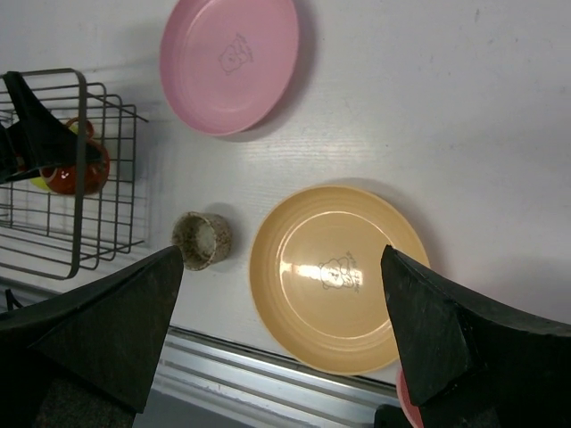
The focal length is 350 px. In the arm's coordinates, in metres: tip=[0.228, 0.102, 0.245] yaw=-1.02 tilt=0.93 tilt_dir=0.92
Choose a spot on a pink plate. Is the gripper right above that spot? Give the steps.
Pink plate: at (228, 51)
Going straight down, the gripper lands at: (387, 223)
Offset right in the image ≈ -0.195 m
Offset up in the image ≈ 0.209 m
Image right, in the arm's axes = (cos(yaw), sin(yaw)) = (cos(-1.02), sin(-1.02)) = (0.523, -0.852)
Image up, in the arm's axes = (-sin(yaw), cos(yaw)) = (0.852, 0.523)
Move = offset right * image right + offset up * image up = -0.195 * (0.523, -0.852) + 0.209 * (0.852, 0.523) = (0.076, 0.275) m
Target = tip + move = (0.228, 0.102) + (0.076, 0.275) = (0.304, 0.377) m
Distance to move = sqrt(0.076^2 + 0.275^2) = 0.285 m
Lined up (within 0.02 m)? 0.285 >= 0.02, so no
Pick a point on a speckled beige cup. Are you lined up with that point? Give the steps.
Speckled beige cup: at (202, 235)
Going straight down, the gripper lands at: (387, 223)
Offset right in the image ≈ -0.238 m
Offset up in the image ≈ -0.023 m
Image right, in the arm's axes = (cos(yaw), sin(yaw)) = (cos(-1.02), sin(-1.02)) = (0.523, -0.852)
Image up, in the arm's axes = (-sin(yaw), cos(yaw)) = (0.852, 0.523)
Move = offset right * image right + offset up * image up = -0.238 * (0.523, -0.852) + (-0.023) * (0.852, 0.523) = (-0.144, 0.191) m
Target = tip + move = (0.228, 0.102) + (-0.144, 0.191) = (0.084, 0.293) m
Distance to move = sqrt((-0.144)^2 + 0.191^2) = 0.239 m
Lined up (within 0.02 m)? 0.239 >= 0.02, so no
